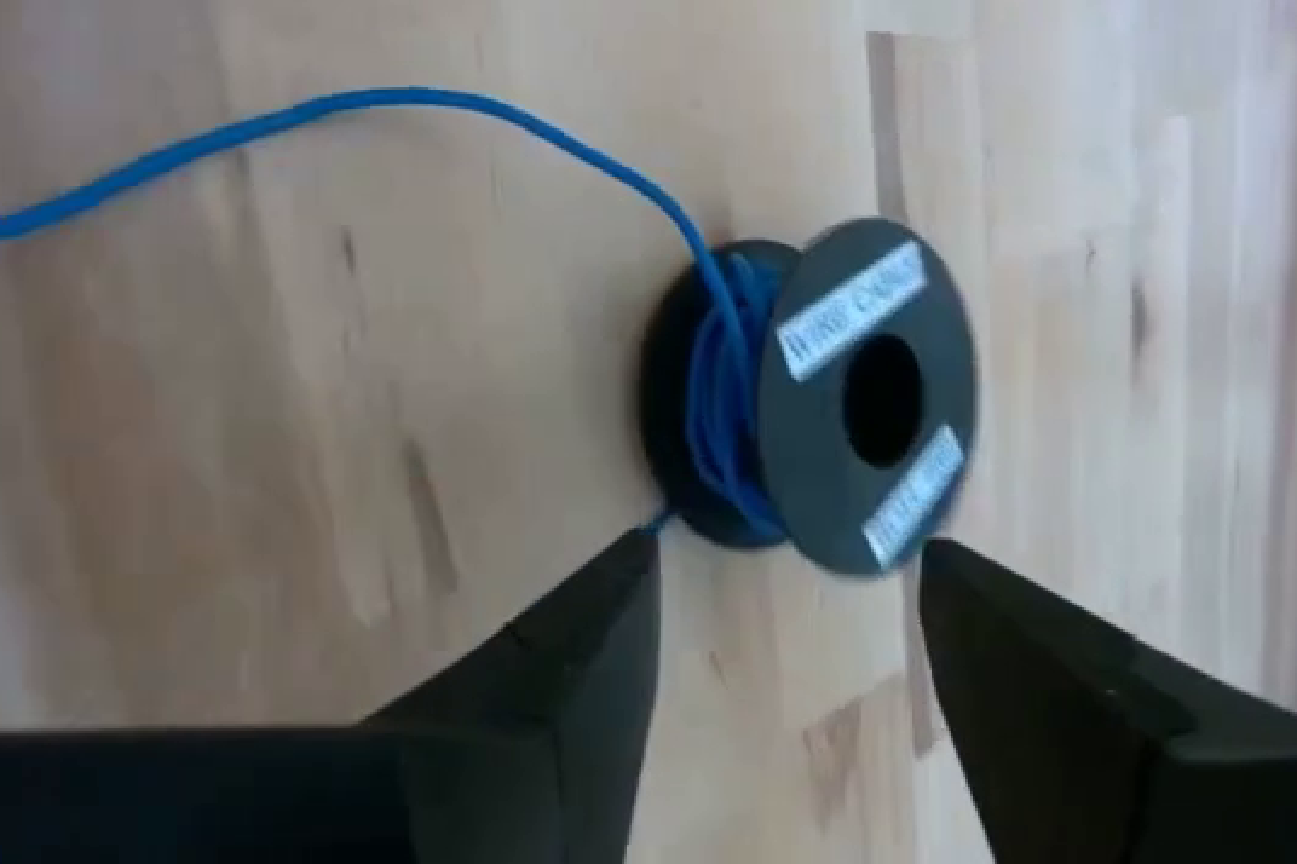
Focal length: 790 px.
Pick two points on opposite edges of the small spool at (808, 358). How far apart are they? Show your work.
Real size ≈ 5.3 cm
Endpoints: (808, 248), (808, 555)
Size in the image = 555 − 248 = 307 px
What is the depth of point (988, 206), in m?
0.218
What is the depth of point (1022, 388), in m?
0.239
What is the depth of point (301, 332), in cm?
11.7
